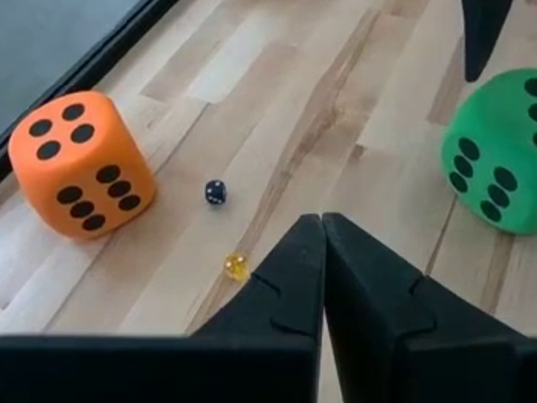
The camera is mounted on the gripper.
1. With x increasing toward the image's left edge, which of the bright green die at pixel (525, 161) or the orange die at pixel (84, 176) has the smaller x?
The bright green die.
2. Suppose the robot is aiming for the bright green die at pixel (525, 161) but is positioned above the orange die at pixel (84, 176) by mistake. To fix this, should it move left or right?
Right.
